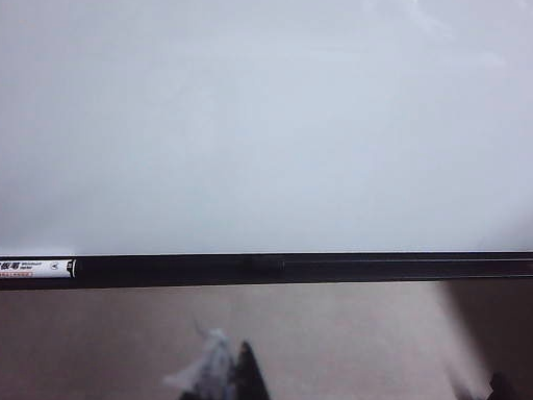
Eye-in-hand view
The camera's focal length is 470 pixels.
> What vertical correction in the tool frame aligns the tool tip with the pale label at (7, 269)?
Move 19.0 cm down.
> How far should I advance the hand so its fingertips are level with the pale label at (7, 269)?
Around 24.6 cm to go.
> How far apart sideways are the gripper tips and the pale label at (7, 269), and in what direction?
I'd say 22.2 cm to the left.
